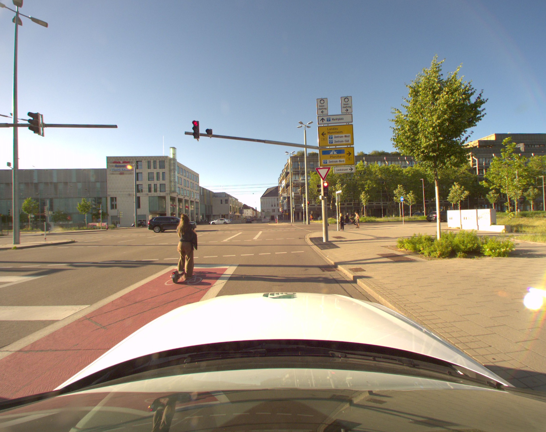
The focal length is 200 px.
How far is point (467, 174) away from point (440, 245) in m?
75.2

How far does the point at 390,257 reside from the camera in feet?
21.4

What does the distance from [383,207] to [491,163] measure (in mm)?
52042

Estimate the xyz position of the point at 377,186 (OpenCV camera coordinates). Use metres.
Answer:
(27.99, -7.90, 57.03)

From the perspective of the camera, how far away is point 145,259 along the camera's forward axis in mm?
7527

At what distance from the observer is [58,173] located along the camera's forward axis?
195 feet

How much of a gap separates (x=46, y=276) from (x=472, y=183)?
3338 inches

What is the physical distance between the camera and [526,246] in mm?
7033

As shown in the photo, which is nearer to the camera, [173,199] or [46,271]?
[46,271]

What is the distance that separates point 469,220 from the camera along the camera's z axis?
14.6 m

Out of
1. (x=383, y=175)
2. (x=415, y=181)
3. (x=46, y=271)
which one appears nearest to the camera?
(x=46, y=271)

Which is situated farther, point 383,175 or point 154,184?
point 154,184

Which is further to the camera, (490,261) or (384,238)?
(384,238)

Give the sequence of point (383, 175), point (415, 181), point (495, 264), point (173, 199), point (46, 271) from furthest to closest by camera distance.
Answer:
1. point (173, 199)
2. point (415, 181)
3. point (383, 175)
4. point (46, 271)
5. point (495, 264)

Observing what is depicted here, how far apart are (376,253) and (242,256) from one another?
483cm

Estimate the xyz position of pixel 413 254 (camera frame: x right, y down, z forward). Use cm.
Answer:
(459, 131, 686)

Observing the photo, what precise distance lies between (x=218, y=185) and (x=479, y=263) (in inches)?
1279

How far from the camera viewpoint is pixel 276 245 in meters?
10.3

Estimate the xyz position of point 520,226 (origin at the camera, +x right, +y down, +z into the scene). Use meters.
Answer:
(16.25, 0.73, 13.61)

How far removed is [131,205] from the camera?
6067 centimetres

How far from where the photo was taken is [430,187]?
2462 inches

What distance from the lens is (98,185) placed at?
6032 centimetres

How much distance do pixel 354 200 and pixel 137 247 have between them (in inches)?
2482
